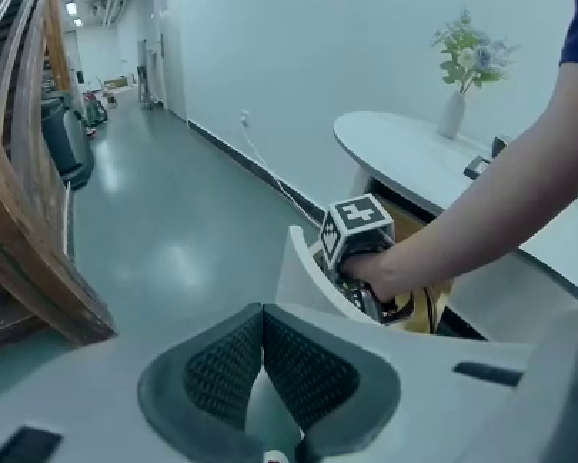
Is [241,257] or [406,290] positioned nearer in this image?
[406,290]

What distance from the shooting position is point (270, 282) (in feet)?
3.19

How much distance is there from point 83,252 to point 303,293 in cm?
124.7

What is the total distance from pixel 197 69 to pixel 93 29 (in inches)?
114.76

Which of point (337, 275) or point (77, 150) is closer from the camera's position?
point (337, 275)

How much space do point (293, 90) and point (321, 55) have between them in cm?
24.9

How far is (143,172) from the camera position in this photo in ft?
4.63

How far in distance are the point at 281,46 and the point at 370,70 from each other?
1.723 feet

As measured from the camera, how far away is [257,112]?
1245 mm

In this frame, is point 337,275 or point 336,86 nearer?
point 337,275

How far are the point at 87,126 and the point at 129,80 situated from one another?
1.93 metres

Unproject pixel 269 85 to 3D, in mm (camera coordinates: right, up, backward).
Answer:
(-97, 846, -1073)

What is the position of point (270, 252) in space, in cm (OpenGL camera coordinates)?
(-9.2, -10.6, -108.9)

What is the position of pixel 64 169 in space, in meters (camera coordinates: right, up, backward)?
(-1.568, 0.391, -0.997)

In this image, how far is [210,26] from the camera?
3.746ft

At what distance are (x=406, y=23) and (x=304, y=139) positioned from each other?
0.71 m

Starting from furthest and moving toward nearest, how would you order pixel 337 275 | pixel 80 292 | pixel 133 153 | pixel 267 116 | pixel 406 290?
pixel 133 153, pixel 267 116, pixel 80 292, pixel 337 275, pixel 406 290

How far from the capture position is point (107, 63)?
89.83 inches

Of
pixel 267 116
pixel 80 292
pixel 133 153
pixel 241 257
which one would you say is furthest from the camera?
pixel 133 153

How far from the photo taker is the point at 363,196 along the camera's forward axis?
29.6 centimetres

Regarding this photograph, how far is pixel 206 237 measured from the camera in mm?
1089

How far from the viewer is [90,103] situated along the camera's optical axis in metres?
1.85

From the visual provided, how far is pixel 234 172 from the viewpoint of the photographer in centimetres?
156.3
